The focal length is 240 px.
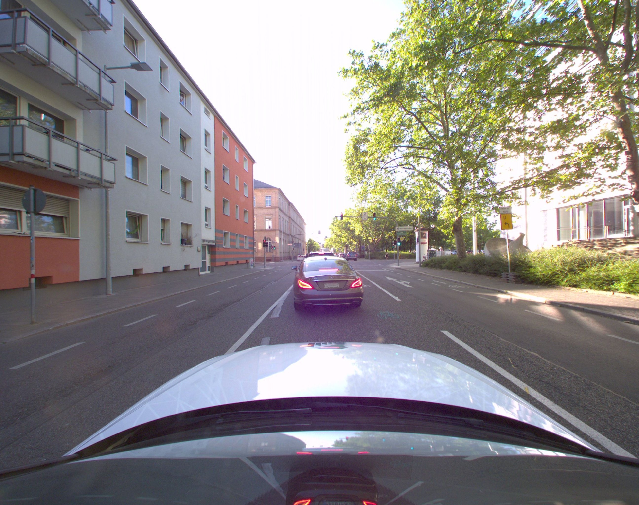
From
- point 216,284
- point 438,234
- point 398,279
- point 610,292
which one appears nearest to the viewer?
point 610,292

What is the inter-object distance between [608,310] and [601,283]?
2.82m

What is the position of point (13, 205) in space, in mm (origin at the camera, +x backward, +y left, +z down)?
(-6769, 8780, -1268)

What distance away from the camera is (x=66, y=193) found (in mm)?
7875

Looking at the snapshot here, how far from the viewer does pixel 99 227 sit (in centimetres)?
900

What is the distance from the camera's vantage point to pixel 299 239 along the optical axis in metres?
73.8

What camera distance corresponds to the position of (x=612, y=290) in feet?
24.5

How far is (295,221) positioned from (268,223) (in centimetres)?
1995

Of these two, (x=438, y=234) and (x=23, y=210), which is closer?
(x=23, y=210)

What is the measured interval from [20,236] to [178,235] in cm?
708

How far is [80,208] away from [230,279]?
825 centimetres

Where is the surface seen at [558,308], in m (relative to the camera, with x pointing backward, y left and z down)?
(-6.52, -6.40, 1.54)

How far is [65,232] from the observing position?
814 centimetres

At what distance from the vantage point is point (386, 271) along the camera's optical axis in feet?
63.3

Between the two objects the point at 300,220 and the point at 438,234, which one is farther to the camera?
the point at 300,220

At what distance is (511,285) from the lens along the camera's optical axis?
1004 cm

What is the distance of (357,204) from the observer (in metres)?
50.2

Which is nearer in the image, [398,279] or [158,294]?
[158,294]

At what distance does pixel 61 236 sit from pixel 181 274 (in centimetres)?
651

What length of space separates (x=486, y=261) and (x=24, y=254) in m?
18.5

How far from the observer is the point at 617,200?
24.7 feet

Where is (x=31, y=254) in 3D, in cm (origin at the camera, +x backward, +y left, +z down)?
(-690, 842, 11)

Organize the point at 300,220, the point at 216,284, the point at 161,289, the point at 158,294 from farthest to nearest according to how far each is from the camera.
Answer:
the point at 300,220 → the point at 216,284 → the point at 161,289 → the point at 158,294
